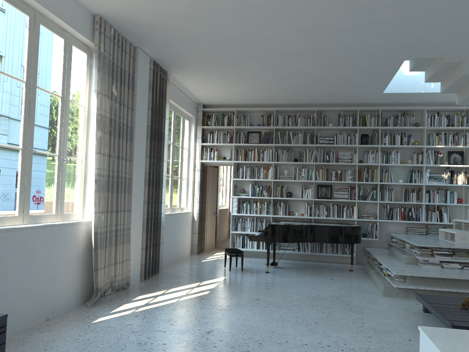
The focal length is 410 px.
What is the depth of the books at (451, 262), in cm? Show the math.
Edge pixels: (439, 261), (460, 263)
Actual size ≈ 30.2 cm
Size in pixels = sqrt((460 - 439)^2 + (263 - 261)^2) = 21 px
Distance = focal length * actual size / size in pixels = 410 * 30.2 / 21 = 589.6 cm
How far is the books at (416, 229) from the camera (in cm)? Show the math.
Edge pixels: (405, 229), (426, 229)
Actual size ≈ 41.6 cm
Size in pixels = 426 - 405 = 21 px
Distance = focal length * actual size / size in pixels = 410 * 41.6 / 21 = 812.2 cm
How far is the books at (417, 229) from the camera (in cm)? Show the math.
Edge pixels: (405, 229), (426, 229)
Actual size ≈ 41.7 cm
Size in pixels = 426 - 405 = 21 px
Distance = focal length * actual size / size in pixels = 410 * 41.7 / 21 = 814.1 cm
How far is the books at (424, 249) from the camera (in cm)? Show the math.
Edge pixels: (416, 248), (430, 248)
Actual size ≈ 22.6 cm
Size in pixels = 430 - 416 = 14 px
Distance = focal length * actual size / size in pixels = 410 * 22.6 / 14 = 661.9 cm
